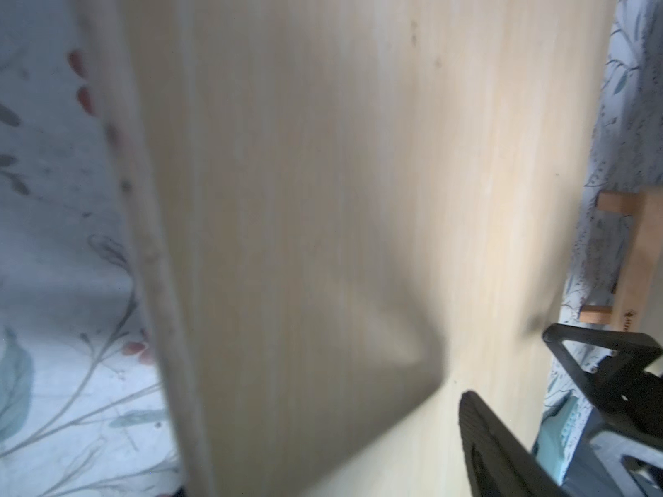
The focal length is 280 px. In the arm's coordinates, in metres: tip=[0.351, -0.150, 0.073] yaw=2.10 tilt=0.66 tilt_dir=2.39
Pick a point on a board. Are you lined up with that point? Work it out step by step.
Board: pixel (390, 111)
Going straight down, the gripper lands at: (303, 332)
Gap right in the image ≈ 0.000 m
Gap up in the image ≈ 0.086 m
Image right, in the arm's axes = (cos(yaw), sin(yaw)) = (cos(2.10), sin(2.10)) = (-0.505, 0.863)
Image up, in the arm's axes = (-sin(yaw), cos(yaw)) = (-0.863, -0.505)
Move = gap right × image right + gap up × image up = 0.000 × (-0.505, 0.863) + 0.086 × (-0.863, -0.505) = (-0.074, -0.043) m
New position = tip + move = (0.351, -0.150) + (-0.074, -0.043) = (0.277, -0.193) m
Distance to move = √((-0.074)² + (-0.043)²) = 0.086 m
Lined up (within 0.02 m)? 0.086 ≥ 0.02, so no
